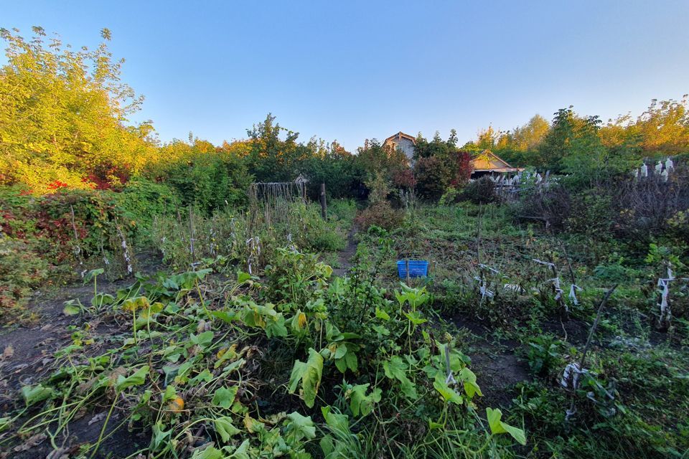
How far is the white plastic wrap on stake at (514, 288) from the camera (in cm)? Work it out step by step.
Endpoints: (503, 286), (523, 289)
Real size ≈ 19.3 cm
Size in the image = sqrt((523 - 503)^2 + (289 - 286)^2) = 20 px
Focal length ≈ 260 px
Depth = focal length * real size / size in the image = 260 * 19.3 / 20 = 250.9 cm
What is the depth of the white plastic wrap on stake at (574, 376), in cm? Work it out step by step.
Endpoints: (579, 364), (563, 388)
Real size ≈ 15.0 cm
Size in the image = sqrt((579 - 563)^2 + (388 - 364)^2) = 29 px
Depth = focal length * real size / size in the image = 260 * 15.0 / 29 = 134.5 cm
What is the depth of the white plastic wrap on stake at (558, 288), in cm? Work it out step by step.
Endpoints: (555, 277), (560, 299)
Real size ≈ 19.8 cm
Size in the image = sqrt((560 - 555)^2 + (299 - 277)^2) = 23 px
Depth = focal length * real size / size in the image = 260 * 19.8 / 23 = 223.8 cm
